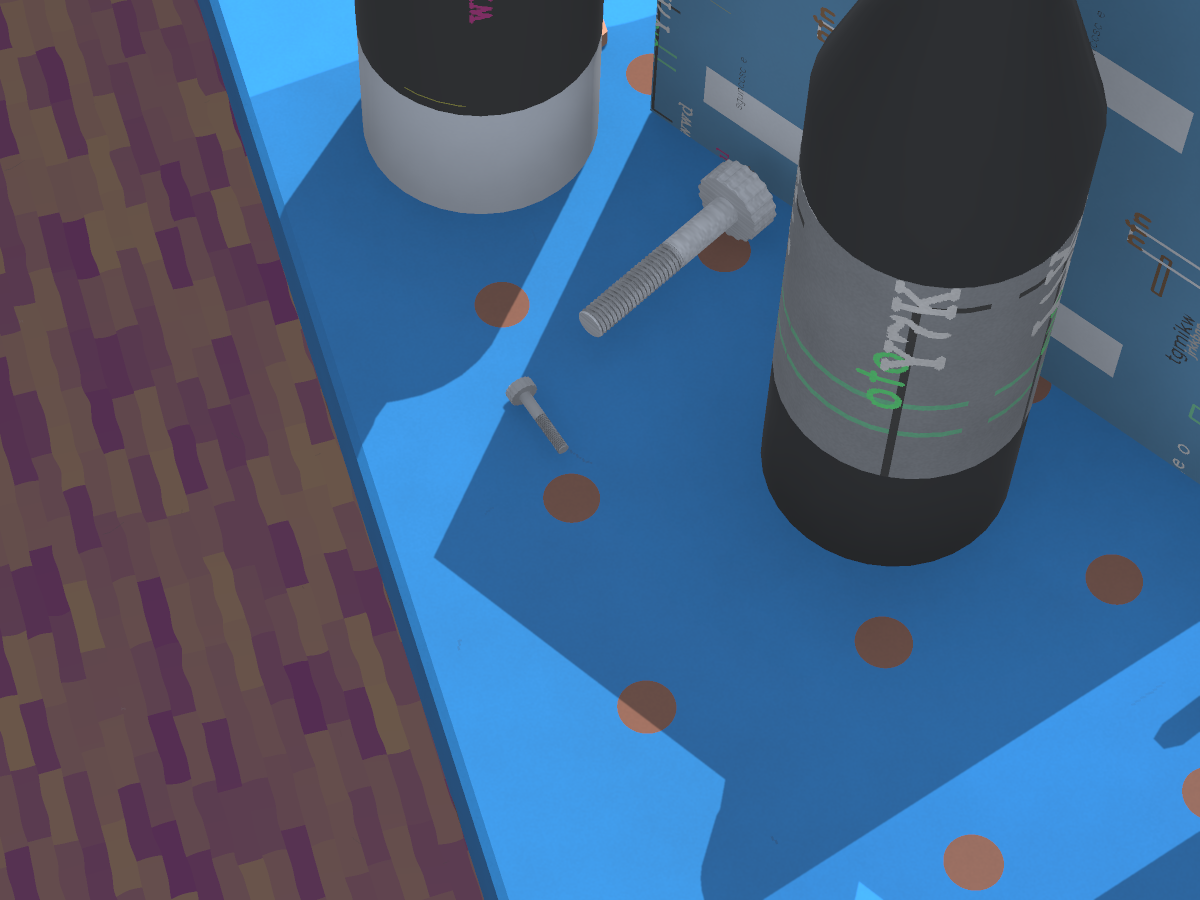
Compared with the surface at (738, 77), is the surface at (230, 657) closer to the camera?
No
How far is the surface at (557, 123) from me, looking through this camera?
75.8 cm, roughly.
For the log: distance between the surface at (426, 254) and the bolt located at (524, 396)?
The distance is about 5.1 cm.
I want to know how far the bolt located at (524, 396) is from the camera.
74.5 cm or so.
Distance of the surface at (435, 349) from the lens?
Looks like 75.7 cm.
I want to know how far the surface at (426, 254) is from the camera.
Estimated at 77.2 cm.
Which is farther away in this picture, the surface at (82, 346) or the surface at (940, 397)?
The surface at (82, 346) is further.
